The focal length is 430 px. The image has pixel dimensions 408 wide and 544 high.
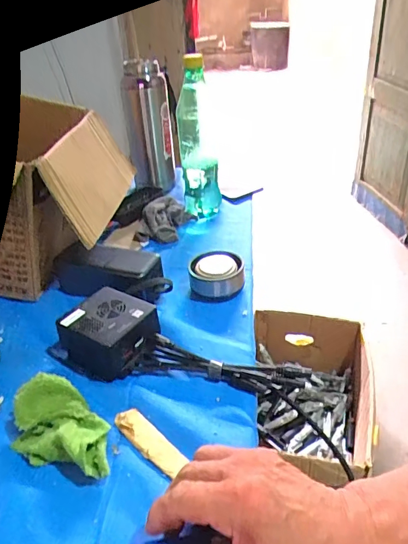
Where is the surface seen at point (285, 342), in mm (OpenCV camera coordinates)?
(225, 193, 1197)

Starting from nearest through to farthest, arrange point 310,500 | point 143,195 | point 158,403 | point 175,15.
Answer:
point 310,500
point 158,403
point 143,195
point 175,15

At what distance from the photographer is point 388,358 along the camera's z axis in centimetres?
125.5

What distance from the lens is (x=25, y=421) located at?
36.1 centimetres

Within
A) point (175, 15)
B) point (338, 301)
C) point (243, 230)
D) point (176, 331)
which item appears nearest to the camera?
point (176, 331)

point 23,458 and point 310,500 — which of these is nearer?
point 310,500

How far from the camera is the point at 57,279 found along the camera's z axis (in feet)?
1.803

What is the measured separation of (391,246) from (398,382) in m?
0.679

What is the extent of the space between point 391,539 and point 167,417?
0.195m

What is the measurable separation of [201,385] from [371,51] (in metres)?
1.973

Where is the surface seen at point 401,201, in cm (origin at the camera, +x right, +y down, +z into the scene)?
(73.2, -26.0, 161.0)

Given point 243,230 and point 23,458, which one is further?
point 243,230

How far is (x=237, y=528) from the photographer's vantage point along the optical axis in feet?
0.813

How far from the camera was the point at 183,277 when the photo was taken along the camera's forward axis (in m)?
0.570

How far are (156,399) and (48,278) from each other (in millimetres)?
242

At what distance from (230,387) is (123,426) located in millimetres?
103

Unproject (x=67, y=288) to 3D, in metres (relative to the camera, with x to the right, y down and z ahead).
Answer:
(-0.172, 0.020, 0.547)

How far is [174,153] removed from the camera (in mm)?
788

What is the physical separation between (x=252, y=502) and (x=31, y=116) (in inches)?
22.70

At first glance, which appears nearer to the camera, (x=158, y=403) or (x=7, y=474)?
(x=7, y=474)

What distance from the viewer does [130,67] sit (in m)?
0.728

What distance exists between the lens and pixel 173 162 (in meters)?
0.795

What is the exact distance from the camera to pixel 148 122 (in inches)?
29.92
